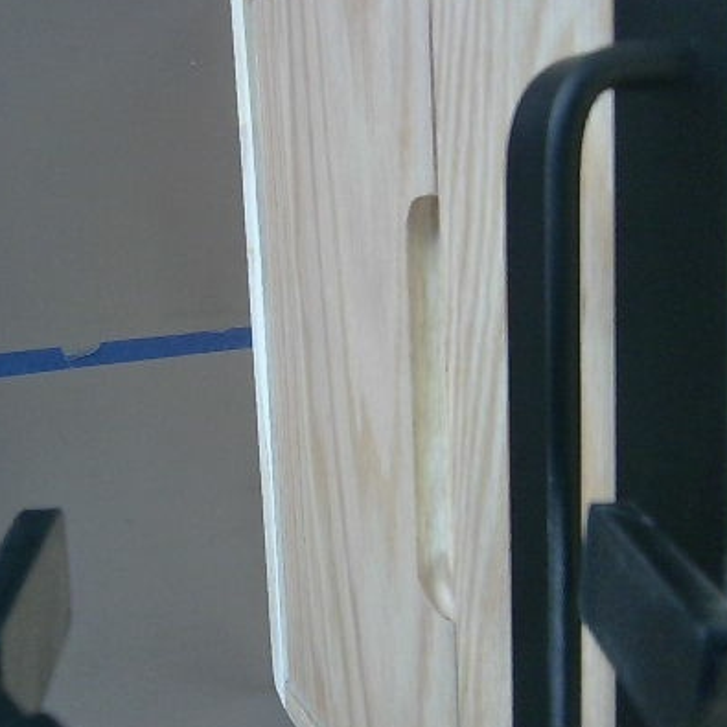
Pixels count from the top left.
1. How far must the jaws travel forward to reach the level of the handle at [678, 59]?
0.8 centimetres
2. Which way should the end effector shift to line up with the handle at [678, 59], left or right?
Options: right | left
right
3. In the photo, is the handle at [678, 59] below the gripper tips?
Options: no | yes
no
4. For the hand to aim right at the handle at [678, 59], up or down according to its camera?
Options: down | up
up
